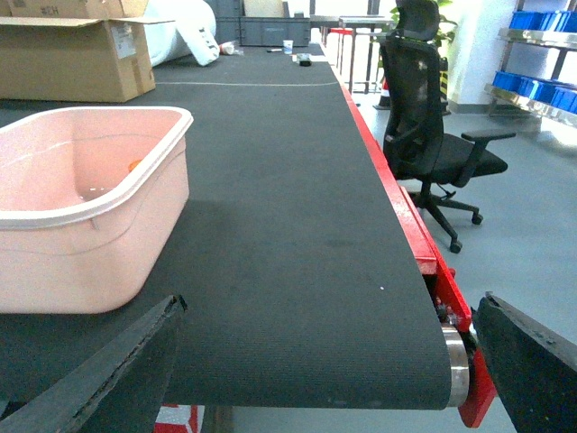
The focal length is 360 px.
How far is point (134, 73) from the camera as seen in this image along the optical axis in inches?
49.67

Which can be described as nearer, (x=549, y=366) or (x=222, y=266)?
(x=549, y=366)

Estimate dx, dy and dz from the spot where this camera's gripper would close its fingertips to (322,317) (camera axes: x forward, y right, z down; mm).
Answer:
(293, 23, 79)

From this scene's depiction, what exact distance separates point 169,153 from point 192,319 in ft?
0.700

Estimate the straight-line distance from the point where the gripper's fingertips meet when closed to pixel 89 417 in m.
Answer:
0.059

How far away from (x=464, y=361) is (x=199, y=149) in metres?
0.692

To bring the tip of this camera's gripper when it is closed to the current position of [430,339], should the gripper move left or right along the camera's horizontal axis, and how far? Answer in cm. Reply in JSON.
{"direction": "right", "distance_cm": 13.4}

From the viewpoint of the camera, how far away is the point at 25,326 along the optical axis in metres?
0.380

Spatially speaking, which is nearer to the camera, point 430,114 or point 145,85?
point 145,85

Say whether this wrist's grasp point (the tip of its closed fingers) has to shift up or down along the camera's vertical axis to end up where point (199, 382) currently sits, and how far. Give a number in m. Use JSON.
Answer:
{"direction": "down", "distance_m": 0.132}

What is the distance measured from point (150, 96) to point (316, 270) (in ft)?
3.725

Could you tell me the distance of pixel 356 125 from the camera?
3.300ft

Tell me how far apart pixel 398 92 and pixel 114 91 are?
1.253 meters

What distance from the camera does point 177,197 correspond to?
1.708ft

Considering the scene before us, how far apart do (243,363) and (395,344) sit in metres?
0.155

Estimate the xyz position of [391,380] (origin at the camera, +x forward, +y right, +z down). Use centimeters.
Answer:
(35.3, 9.7, 15.3)

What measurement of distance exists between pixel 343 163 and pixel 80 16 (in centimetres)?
96.7

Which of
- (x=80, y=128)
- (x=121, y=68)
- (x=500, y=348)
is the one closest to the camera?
(x=500, y=348)

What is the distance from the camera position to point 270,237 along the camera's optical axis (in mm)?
523

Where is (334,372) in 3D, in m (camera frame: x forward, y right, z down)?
(0.355, 0.041, 0.146)

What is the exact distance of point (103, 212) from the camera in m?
0.303

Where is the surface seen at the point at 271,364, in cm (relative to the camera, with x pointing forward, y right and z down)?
(35.8, -2.1, 14.0)

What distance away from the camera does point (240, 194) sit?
2.117ft

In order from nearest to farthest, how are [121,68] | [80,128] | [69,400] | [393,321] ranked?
[69,400], [393,321], [80,128], [121,68]

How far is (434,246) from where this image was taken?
0.511 metres

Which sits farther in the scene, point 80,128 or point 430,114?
point 430,114

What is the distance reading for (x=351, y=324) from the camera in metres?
0.387
